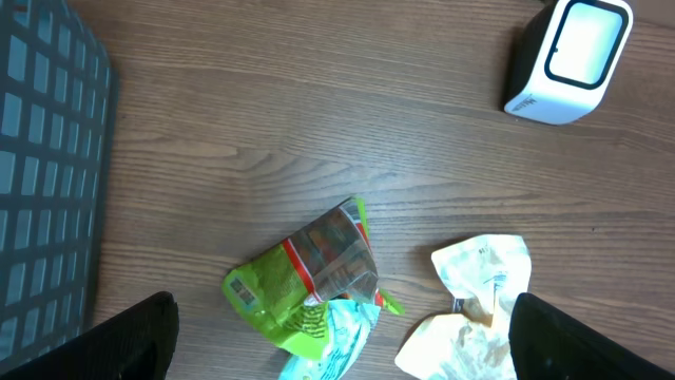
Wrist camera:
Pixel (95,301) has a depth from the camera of 36.3 cm.
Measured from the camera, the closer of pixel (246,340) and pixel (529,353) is pixel (529,353).
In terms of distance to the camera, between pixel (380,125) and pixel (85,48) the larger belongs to pixel (380,125).
